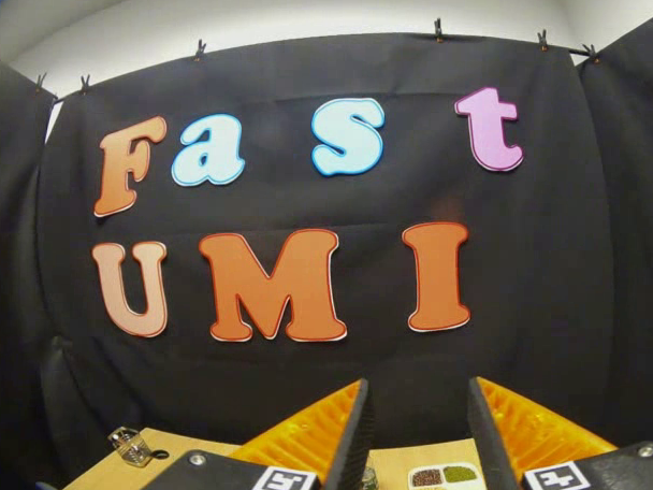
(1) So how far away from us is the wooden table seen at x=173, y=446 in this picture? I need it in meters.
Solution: Around 0.738 m
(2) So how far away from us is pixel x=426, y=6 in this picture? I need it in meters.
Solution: Around 1.340 m
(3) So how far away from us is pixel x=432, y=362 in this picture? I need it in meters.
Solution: Around 0.797 m
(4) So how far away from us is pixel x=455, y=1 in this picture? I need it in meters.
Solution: Around 1.327 m
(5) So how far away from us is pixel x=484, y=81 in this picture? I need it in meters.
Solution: Around 0.818 m
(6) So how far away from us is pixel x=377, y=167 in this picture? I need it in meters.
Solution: Around 0.822 m
